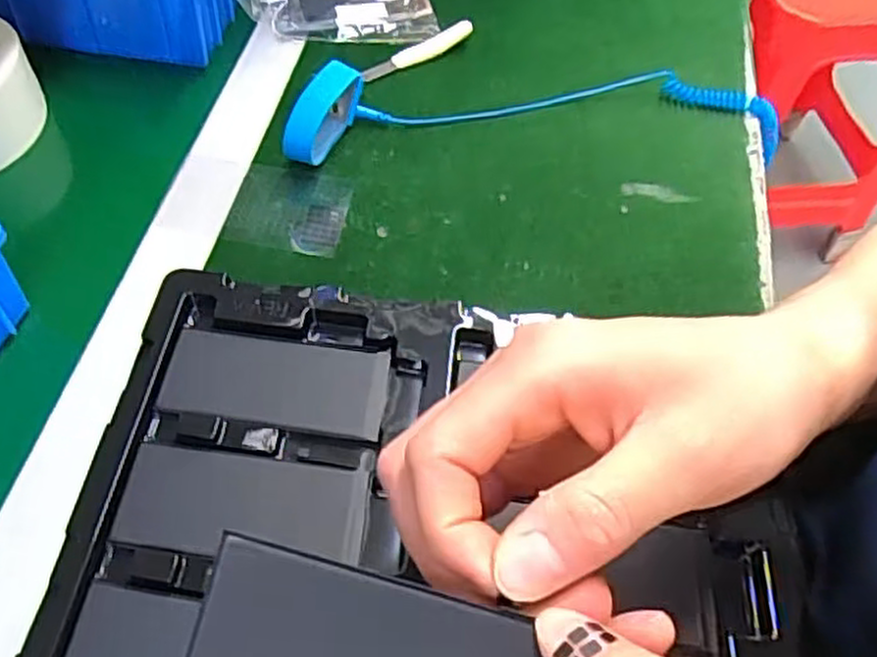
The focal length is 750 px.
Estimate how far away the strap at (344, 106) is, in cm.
45.4
